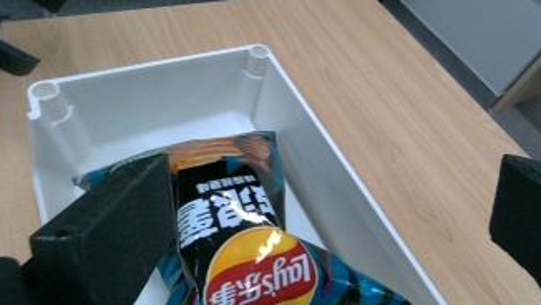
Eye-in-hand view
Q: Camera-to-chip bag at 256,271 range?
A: roughly 18.2 cm
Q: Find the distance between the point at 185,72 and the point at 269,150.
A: roughly 10.6 cm
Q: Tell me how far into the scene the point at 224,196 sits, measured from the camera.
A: roughly 20.2 cm
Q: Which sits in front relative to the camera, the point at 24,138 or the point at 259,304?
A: the point at 259,304
